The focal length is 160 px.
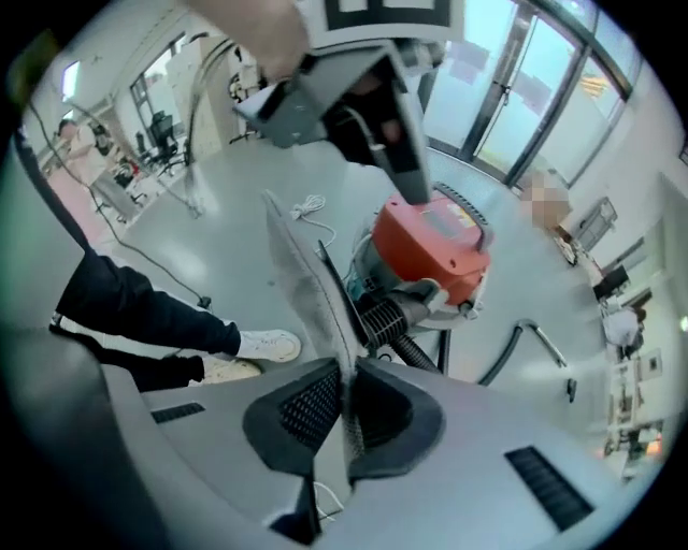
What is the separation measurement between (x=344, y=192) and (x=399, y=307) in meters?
0.972

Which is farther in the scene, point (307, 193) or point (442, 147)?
point (442, 147)

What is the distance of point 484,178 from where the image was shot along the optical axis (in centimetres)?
156.1

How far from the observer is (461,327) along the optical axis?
0.623 meters

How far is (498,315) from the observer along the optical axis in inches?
26.17

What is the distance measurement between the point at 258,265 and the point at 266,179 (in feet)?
2.581

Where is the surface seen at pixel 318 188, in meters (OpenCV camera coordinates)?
(-0.196, -0.582, 0.990)

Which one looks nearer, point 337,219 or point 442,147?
point 337,219

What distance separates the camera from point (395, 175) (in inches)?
5.36

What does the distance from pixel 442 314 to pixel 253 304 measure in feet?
2.145

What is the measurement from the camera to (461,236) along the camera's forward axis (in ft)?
0.705

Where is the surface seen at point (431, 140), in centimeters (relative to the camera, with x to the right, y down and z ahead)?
(110.3, -181.5, 164.9)

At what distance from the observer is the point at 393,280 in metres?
0.249

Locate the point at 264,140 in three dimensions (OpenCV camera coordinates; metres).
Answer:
(-1.022, -1.672, 1.518)

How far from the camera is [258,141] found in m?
1.515

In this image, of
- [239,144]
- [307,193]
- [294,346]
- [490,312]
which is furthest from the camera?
[239,144]

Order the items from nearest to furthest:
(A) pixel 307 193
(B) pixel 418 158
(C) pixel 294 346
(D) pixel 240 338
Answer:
(B) pixel 418 158 → (D) pixel 240 338 → (C) pixel 294 346 → (A) pixel 307 193

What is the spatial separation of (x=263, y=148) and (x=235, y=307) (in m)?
1.761

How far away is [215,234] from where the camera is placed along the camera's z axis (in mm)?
768

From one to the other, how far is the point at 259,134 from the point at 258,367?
2601 mm

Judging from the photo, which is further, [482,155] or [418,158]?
[482,155]

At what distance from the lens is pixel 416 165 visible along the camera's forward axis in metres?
0.126

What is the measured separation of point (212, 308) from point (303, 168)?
1168mm
